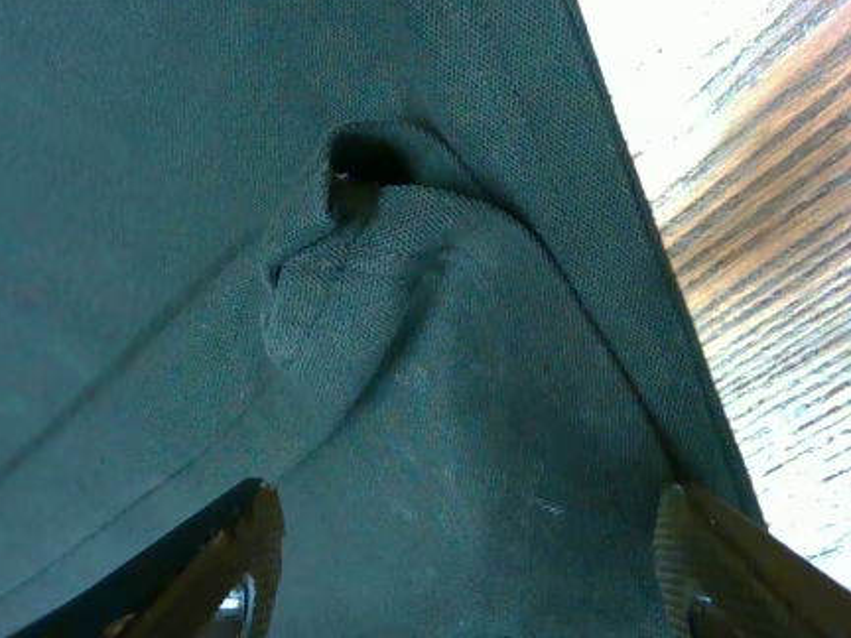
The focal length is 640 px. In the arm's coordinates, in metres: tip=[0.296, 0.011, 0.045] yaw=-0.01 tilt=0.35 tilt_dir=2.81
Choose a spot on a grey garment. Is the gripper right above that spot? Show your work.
Grey garment: at (107, 79)
Spot straight below the gripper: (548, 365)
Gap right in the picture ≈ -0.122 m
Gap up in the picture ≈ 0.060 m
Picture right, in the arm's axes = (cos(yaw), sin(yaw)) = (cos(-0.01), sin(-0.01)) = (1.000, -0.010)
Picture up, in the arm's axes = (-sin(yaw), cos(yaw)) = (0.010, 1.000)
Move = gap right × picture right + gap up × picture up = -0.122 × (1.000, -0.010) + 0.060 × (0.010, 1.000) = (-0.121, 0.061) m
Goal = tip + move = (0.296, 0.011) + (-0.121, 0.061) = (0.175, 0.072) m
Length of the move = √((-0.121)² + 0.061²) = 0.136 m
Lined up (within 0.02 m)? 0.136 ≥ 0.02, so no
